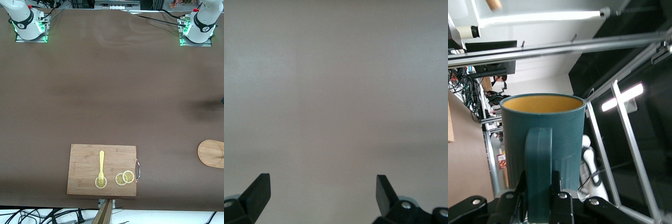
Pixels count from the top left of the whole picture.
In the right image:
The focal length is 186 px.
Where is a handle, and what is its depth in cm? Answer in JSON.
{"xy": [539, 162], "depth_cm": 12.3}
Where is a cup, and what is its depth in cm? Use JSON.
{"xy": [565, 132], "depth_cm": 14.3}
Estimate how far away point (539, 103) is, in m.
0.201
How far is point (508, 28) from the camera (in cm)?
328.6
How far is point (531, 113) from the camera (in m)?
0.138
